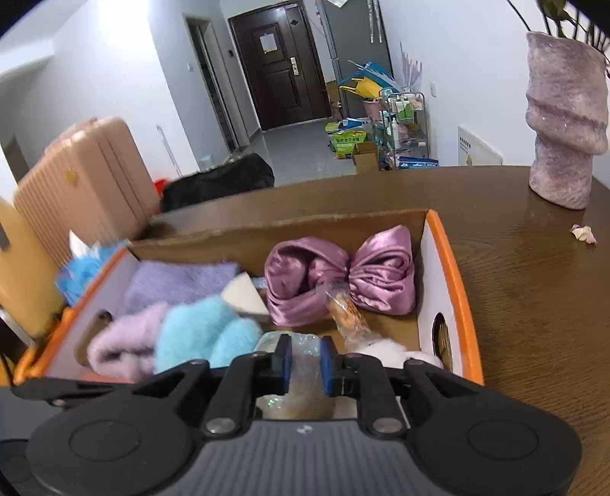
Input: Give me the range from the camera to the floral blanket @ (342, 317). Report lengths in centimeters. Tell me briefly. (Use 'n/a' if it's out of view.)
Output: n/a
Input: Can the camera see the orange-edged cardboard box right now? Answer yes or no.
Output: Yes
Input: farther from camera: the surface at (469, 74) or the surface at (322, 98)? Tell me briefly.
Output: The more distant is the surface at (322, 98).
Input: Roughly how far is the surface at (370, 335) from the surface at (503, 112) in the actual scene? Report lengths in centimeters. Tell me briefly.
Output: It's about 96.7 cm.
